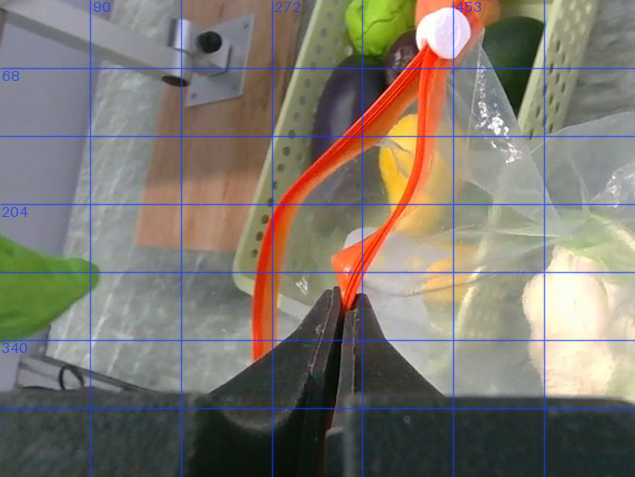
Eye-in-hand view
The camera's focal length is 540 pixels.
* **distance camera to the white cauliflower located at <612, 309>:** 28.4 centimeters
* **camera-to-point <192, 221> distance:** 62.0 centimeters
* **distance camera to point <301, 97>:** 45.4 centimeters
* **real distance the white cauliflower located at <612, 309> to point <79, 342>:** 68.1 centimeters
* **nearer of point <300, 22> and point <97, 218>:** Point <300, 22>
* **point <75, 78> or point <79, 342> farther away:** Point <75, 78>
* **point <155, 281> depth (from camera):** 66.5 centimeters
